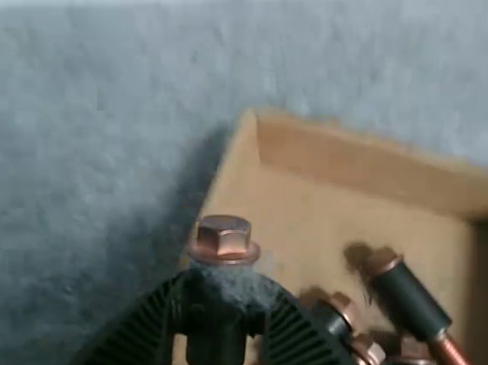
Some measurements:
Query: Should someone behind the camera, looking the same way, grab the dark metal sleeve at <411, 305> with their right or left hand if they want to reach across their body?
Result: left
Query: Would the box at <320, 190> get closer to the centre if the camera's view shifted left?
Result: no
